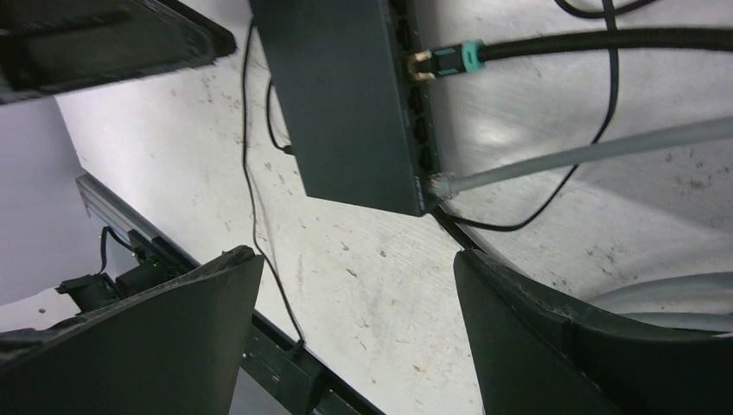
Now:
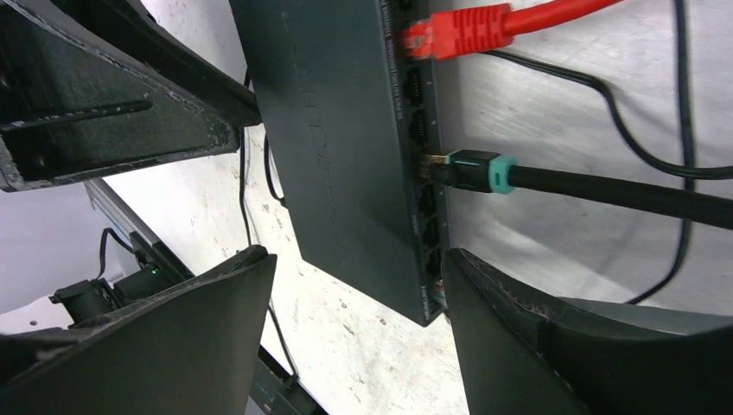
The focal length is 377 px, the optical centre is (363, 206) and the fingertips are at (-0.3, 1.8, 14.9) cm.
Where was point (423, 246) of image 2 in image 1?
[414, 140]
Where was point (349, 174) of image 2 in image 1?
[346, 90]
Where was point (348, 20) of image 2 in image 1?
out of view
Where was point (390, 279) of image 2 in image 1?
[387, 183]
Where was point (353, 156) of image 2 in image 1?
[349, 71]
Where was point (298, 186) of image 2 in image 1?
[303, 117]
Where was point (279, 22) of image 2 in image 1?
out of view
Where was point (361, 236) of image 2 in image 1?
[360, 152]
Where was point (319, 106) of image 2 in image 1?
[318, 36]
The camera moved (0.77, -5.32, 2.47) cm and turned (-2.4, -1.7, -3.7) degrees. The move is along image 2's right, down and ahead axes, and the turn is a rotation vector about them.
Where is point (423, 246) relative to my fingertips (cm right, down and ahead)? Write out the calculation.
Match in image 1: (414, 140)
Lens distortion: small
With the camera's turn undone = (414, 140) rotated by (2.4, 1.7, 3.7) degrees = (431, 127)
Shift in y = 127 - 246 = -119 px
Pixels from centre = 127 - 206 = -79 px
Depth = (focal length * move down - pixels from centre * move ahead) / shift = (377 * (-5.32) - (-79) * 2.47) / (-119) = (-2005.64 - (-195.13)) / (-119) = -1810.51 / (-119) = 15.2 cm
Right of the camera = (x - centre x) * depth / focal length = (423 - 363) * 15.2 / 377 = 2.4 cm
Down from the camera = (y - centre y) * depth / focal length = (246 - 206) * 15.2 / 377 = 1.6 cm
From the fingertips = (right, down, depth) - fingertips = (2.4, 1.6, 15.2) - (-0.3, 1.8, 14.9) = (2.7, -0.2, 0.3) cm
Would the fingertips close on that exact spot? maybe
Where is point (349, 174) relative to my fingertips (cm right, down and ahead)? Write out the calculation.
Match in image 1: (346, 90)
Lens distortion: small
With the camera's turn undone = (346, 90) rotated by (2.4, 1.7, 3.7) degrees = (365, 72)
Shift in y = 72 - 174 = -102 px
Pixels from centre = 72 - 206 = -134 px
Depth = (focal length * move down - pixels from centre * move ahead) / shift = (377 * (-5.32) - (-134) * 2.47) / (-102) = (-2005.64 - (-330.98)) / (-102) = -1674.66 / (-102) = 16.4 cm
Right of the camera = (x - centre x) * depth / focal length = (349 - 363) * 16.4 / 377 = -0.6 cm
Down from the camera = (y - centre y) * depth / focal length = (174 - 206) * 16.4 / 377 = -1.4 cm
From the fingertips = (right, down, depth) - fingertips = (-0.6, -1.4, 16.4) - (-0.3, 1.8, 14.9) = (-0.3, -3.2, 1.5) cm
Would the fingertips close on that exact spot? no
